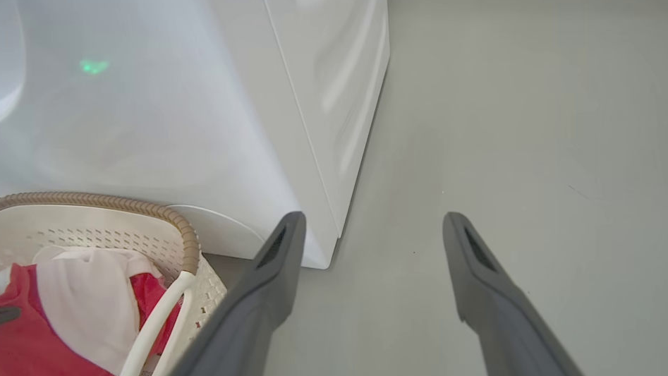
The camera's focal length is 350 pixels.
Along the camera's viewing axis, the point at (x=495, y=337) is 6.8 centimeters out.
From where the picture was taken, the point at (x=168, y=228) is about 34.2 centimeters away.
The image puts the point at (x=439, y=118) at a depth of 56.1 centimeters.
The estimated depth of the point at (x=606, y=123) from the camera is 49.3 centimeters.
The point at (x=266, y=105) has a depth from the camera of 22.6 centimeters.
